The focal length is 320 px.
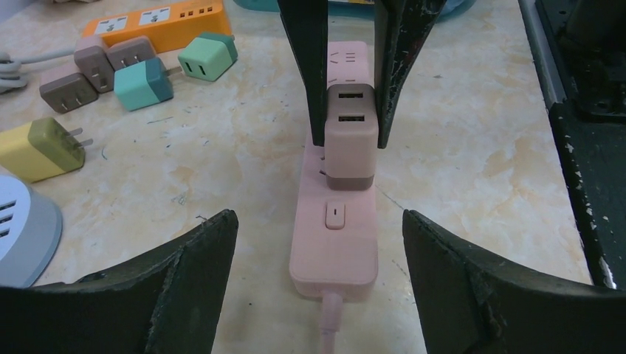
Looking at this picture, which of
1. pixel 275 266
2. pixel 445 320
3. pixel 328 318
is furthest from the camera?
pixel 275 266

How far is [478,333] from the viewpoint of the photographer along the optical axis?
7.8cm

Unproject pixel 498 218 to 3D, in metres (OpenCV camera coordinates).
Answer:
(0.116, 0.027, 0.204)

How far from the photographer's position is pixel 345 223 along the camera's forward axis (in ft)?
0.55

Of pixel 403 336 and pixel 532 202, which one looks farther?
pixel 532 202

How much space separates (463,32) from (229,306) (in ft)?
1.11

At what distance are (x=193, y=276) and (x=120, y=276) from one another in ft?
0.09

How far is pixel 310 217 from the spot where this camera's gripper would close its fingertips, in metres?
0.02

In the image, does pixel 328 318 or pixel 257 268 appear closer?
pixel 328 318

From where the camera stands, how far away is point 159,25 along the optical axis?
0.35m

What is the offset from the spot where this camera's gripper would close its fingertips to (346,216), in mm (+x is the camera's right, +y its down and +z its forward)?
(15, 2, 21)

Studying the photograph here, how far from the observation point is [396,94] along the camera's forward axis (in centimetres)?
14.4

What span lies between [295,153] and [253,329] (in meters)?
0.13

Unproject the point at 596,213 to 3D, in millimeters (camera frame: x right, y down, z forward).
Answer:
(174, 23, 197)

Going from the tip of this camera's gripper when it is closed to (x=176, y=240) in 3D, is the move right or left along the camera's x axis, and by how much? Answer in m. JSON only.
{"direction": "left", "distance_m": 0.047}

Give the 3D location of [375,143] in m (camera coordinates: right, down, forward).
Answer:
(0.027, -0.016, 0.154)

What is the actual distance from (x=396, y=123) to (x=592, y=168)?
0.14 metres

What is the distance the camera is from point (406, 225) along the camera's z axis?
14.1 cm

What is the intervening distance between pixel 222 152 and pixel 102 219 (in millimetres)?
100

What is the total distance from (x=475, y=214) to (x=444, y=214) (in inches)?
0.76

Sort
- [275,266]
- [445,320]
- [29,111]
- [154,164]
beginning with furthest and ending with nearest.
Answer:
1. [29,111]
2. [154,164]
3. [275,266]
4. [445,320]

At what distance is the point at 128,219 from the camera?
0.23 metres

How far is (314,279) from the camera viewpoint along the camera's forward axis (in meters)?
0.15

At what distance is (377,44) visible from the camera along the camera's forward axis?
15.5 centimetres

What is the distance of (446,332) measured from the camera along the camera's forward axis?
0.317 ft

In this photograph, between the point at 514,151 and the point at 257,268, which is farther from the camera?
the point at 514,151

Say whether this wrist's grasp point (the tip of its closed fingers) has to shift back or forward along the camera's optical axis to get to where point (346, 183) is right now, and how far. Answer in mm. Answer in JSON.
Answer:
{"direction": "forward", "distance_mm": 27}
